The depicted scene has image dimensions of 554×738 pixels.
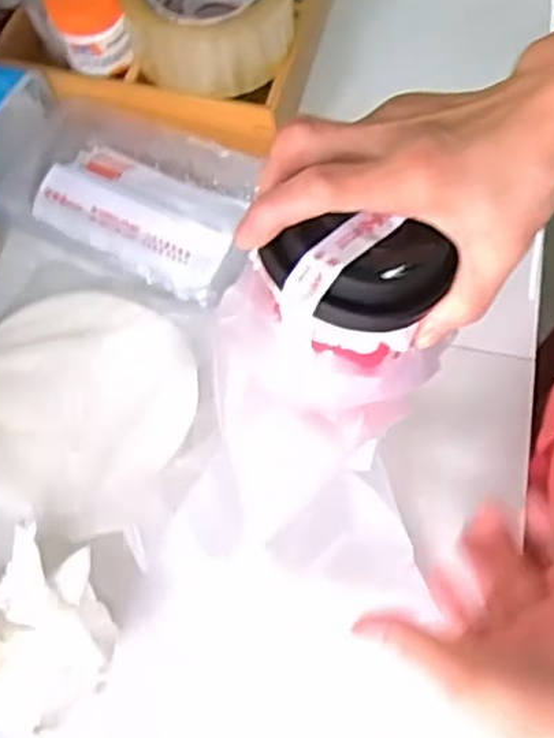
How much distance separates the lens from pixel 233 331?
339 mm

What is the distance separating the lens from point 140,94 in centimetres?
54.3

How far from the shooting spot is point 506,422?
19.55 inches

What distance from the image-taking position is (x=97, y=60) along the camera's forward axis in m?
0.531

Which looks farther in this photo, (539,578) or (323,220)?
(539,578)

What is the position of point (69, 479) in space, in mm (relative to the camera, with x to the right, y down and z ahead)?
(-119, 60, 470)

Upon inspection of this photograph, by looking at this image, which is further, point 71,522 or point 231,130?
point 231,130

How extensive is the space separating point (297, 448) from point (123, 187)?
0.918ft

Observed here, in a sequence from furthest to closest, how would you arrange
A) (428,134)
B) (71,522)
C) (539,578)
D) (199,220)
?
(199,220)
(71,522)
(539,578)
(428,134)

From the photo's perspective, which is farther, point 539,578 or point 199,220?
point 199,220

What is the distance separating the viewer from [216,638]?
461 mm

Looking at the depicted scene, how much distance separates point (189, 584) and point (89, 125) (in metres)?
0.332

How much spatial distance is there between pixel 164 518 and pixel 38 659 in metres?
0.094

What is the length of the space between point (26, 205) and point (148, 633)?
0.295 meters

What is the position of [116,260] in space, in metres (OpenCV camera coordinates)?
(-0.110, -0.077, 0.533)

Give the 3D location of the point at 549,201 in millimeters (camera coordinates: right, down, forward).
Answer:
(112, -69, 300)

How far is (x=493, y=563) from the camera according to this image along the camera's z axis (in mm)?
405

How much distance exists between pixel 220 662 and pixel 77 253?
0.907 feet

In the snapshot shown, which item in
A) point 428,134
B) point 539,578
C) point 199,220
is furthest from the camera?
point 199,220

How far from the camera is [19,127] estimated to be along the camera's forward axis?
535 mm

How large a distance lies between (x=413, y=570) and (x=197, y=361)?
0.174 meters

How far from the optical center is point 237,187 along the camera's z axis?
0.547 metres

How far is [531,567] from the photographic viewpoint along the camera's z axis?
0.399m
